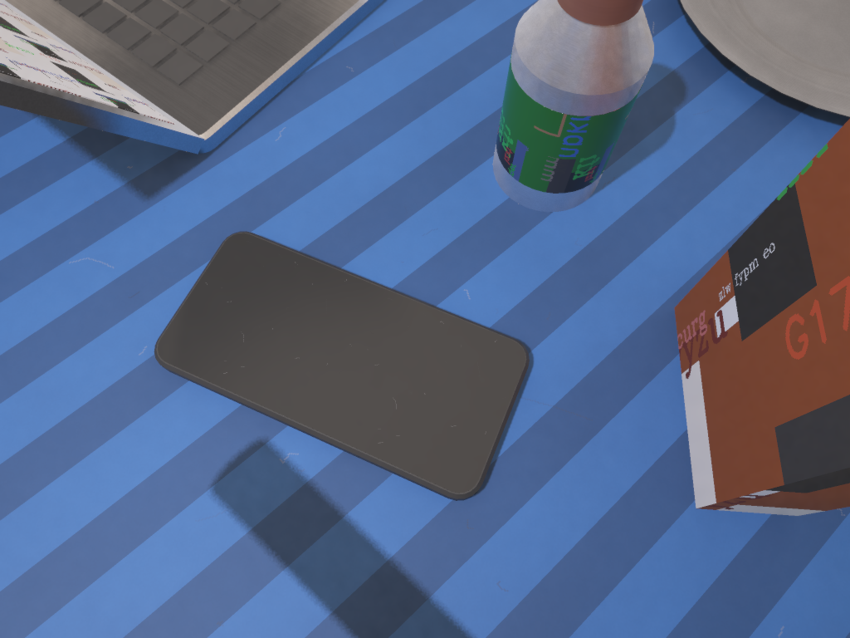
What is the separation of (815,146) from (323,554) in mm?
300

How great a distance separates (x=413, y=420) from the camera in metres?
0.235

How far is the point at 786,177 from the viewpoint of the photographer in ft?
0.962

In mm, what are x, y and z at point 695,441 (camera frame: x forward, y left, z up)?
(234, -105, -48)

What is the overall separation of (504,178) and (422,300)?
7.1 cm

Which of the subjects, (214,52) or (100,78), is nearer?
(100,78)

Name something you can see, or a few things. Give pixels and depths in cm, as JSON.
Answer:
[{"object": "phone", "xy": [348, 362], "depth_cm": 24.4}]

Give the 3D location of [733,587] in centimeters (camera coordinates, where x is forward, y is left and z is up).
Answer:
(22.0, -11.2, -9.8)

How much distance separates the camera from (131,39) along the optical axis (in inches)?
12.14

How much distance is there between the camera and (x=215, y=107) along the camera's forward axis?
29.2cm

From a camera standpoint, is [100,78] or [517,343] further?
[100,78]

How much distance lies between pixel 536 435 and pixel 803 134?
0.211 metres

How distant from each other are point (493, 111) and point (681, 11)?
13.2cm

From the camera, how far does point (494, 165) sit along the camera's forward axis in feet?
0.949

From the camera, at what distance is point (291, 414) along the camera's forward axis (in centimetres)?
23.6

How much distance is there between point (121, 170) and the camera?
0.291 metres

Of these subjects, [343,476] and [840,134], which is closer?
[840,134]

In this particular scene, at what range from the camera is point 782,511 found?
0.725ft
